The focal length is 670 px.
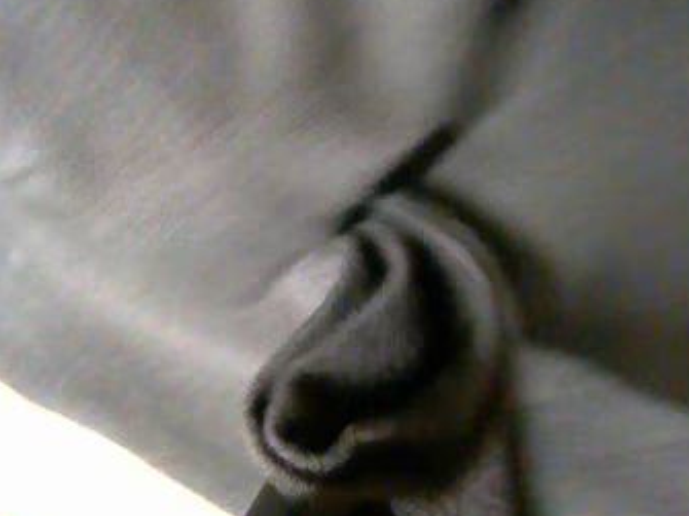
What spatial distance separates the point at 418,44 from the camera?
106 millimetres

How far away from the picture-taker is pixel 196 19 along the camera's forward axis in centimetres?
13.0

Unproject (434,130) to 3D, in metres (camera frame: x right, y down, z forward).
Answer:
(0.015, -0.021, 0.111)

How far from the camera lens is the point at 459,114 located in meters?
0.108

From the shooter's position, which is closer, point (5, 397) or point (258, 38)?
point (258, 38)

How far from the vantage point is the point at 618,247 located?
0.340 ft

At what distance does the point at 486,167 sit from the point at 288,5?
0.045 metres

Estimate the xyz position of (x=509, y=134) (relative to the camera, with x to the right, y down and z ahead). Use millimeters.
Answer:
(26, -19, 106)

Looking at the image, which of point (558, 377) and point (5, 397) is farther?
point (5, 397)

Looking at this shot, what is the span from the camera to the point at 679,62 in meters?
0.089

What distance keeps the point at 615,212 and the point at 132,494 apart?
0.201 metres

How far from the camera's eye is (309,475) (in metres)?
0.086

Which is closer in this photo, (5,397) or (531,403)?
(531,403)

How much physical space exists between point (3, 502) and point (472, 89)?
0.338 metres

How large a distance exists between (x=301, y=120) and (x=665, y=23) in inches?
2.39

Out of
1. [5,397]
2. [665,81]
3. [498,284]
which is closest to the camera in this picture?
[665,81]

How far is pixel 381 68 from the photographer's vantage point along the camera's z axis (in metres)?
0.111

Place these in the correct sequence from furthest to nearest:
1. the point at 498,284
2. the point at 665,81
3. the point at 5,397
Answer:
the point at 5,397 > the point at 498,284 > the point at 665,81

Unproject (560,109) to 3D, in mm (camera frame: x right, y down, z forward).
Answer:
(32, -22, 100)

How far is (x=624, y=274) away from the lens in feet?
0.343

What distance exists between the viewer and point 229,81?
0.425ft
